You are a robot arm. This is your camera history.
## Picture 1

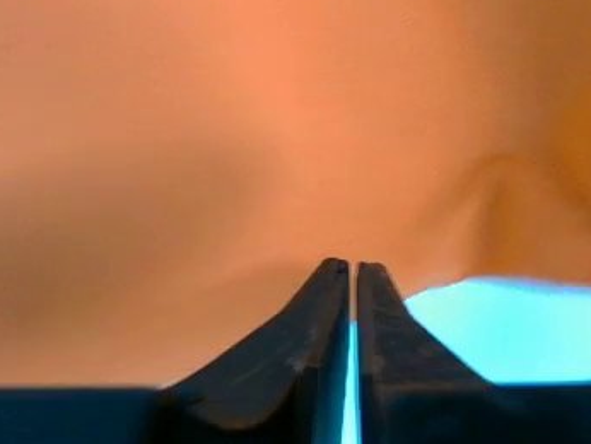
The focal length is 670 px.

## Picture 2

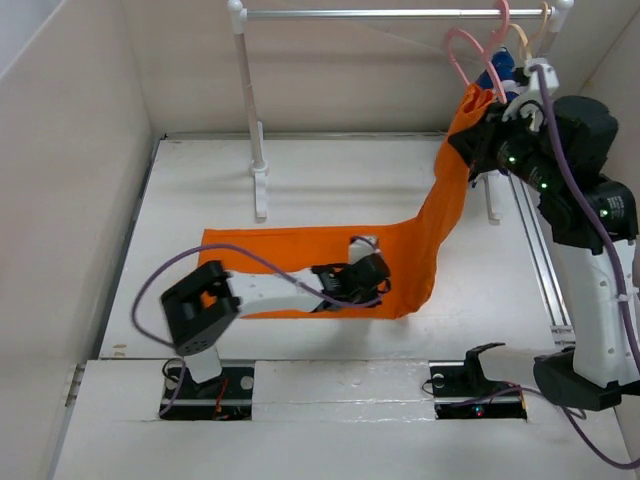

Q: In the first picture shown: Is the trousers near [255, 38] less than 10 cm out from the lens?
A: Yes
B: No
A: B: No
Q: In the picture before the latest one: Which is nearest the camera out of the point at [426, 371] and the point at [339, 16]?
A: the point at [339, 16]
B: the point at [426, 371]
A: B: the point at [426, 371]
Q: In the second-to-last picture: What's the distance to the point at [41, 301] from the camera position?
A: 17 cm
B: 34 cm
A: A: 17 cm
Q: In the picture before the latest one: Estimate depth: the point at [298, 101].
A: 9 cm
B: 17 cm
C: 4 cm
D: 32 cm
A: B: 17 cm
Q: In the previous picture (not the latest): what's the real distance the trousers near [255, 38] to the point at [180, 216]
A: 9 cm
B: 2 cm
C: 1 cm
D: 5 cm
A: D: 5 cm
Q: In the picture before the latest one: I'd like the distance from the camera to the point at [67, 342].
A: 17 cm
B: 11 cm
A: A: 17 cm
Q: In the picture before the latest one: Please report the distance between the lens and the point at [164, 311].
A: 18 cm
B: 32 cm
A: A: 18 cm
